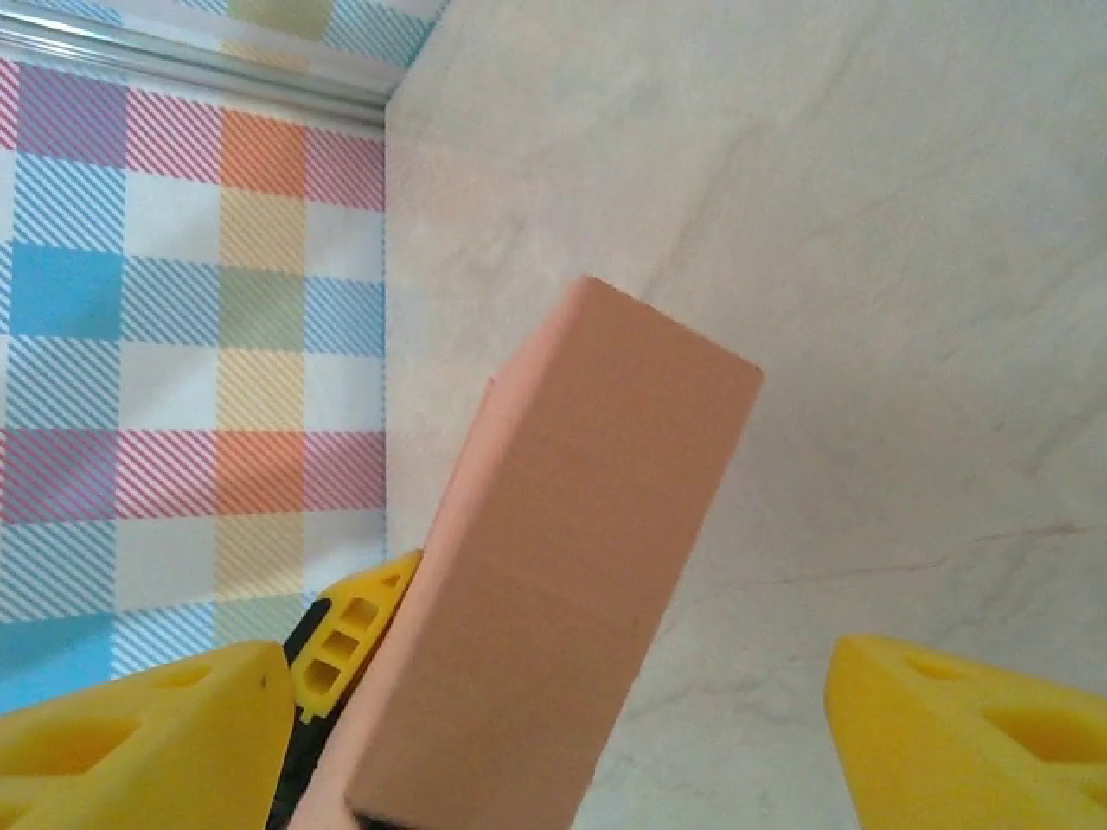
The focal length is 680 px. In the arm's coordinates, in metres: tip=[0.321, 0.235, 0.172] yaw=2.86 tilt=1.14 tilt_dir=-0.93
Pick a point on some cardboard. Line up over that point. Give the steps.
Cardboard: at (486, 704)
Going straight down, the gripper lands at: (1099, 588)
Gap right in the image ≈ -0.029 m
Gap up in the image ≈ -0.011 m
Image right, in the arm's axes = (cos(yaw), sin(yaw)) = (cos(2.86), sin(2.86)) = (-0.961, 0.278)
Image up, in the arm's axes = (-sin(yaw), cos(yaw)) = (-0.278, -0.961)
Move = gap right * image right + gap up * image up = -0.029 * (-0.961, 0.278) + (-0.011) * (-0.278, -0.961) = (0.031, 0.003) m
Goal = tip + move = (0.321, 0.235) + (0.031, 0.003) = (0.352, 0.238) m
Distance to move = sqrt(0.031^2 + 0.003^2) = 0.031 m
Lined up to begin with (within 0.02 m)? 0.031 >= 0.02, so no
